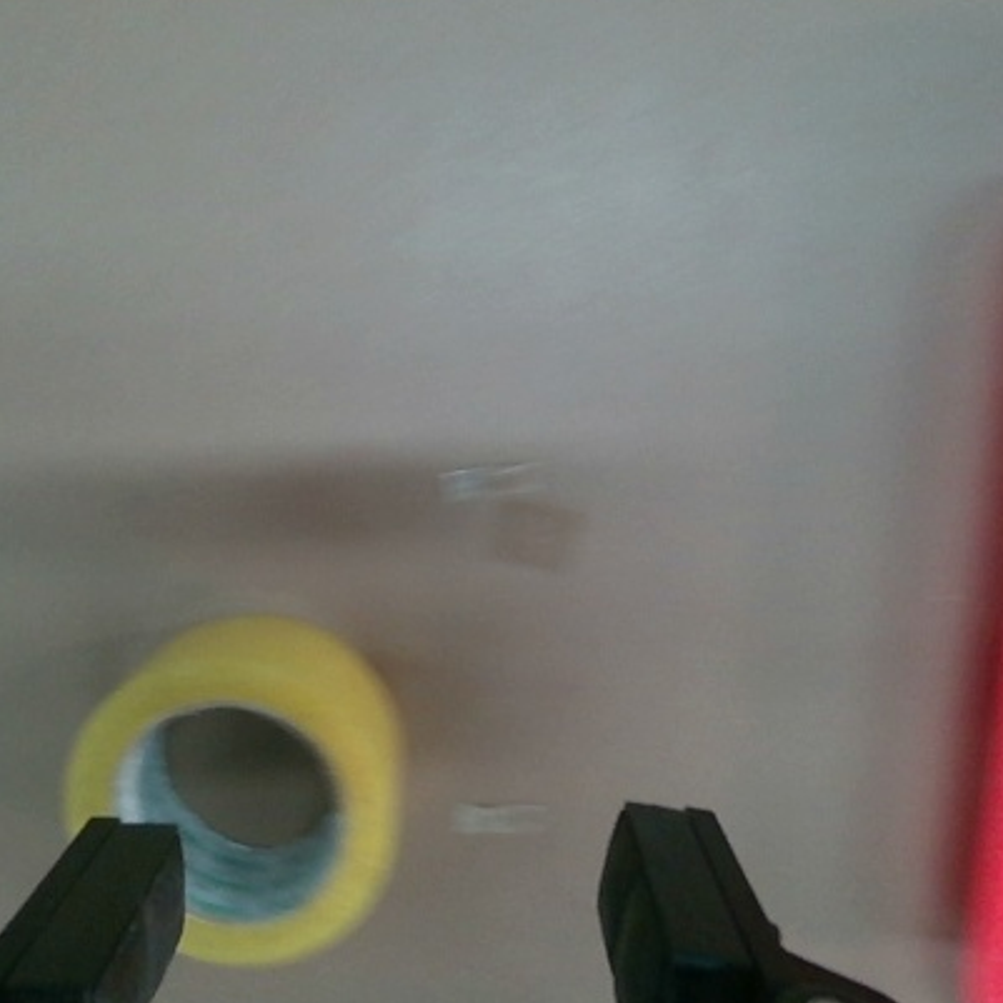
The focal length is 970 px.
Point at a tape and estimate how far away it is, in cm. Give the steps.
Pixel: (268, 904)
Endpoints: (145, 666), (368, 909)
Span in pixels = √((368 − 145)² + (909 − 666)²) = 330 px
Actual span ≈ 11.0 cm
Depth = focal length × actual span / span in pixels = 970 × 11.0 / 330 = 32.3 cm
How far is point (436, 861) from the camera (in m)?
0.375
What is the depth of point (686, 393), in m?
0.340
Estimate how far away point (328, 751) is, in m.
0.309
